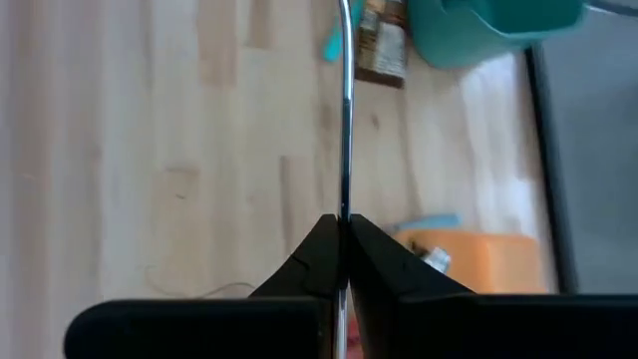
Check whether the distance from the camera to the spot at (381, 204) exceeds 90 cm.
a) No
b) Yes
a
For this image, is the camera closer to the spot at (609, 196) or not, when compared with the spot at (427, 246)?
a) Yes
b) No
b
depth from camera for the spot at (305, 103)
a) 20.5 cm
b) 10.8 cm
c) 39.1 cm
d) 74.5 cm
c
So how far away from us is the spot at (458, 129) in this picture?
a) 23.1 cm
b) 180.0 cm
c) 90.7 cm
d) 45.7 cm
d
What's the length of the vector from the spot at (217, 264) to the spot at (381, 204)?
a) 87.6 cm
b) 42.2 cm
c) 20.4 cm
c
